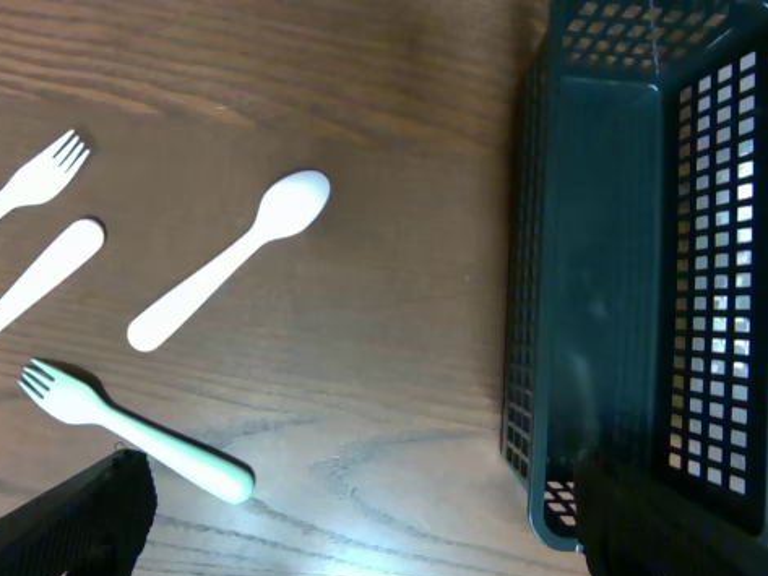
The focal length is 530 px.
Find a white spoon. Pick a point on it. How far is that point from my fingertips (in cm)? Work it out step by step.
Where the fingertips would meet: pixel (350, 479), depth ≈ 9.5 cm
White spoon: pixel (293, 203), depth ≈ 33.3 cm
Forward = object depth − fingertip depth = 33.3 − 9.5 = 23.8 cm
Right of the fingertips ≈ -3.9 cm
Down from the fingertips ≈ -9.0 cm
Straight-line distance = √(forward² + right² + down²) = √(23.8² + (-3.9)² + (-9.0)²) = 25.7 cm
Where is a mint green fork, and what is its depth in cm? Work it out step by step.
Pixel: (69, 399)
Edges: (22, 375), (249, 495)
Size in the image = √((249 − 22)² + (495 − 375)²) = 257 px
Actual size ≈ 15.8 cm
Depth = focal length × actual size / size in the image = 530 × 15.8 / 257 = 32.6 cm
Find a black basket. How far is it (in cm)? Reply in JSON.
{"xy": [647, 302], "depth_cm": 34.9}
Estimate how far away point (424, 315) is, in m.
0.343
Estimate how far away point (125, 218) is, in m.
0.333
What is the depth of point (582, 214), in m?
0.349
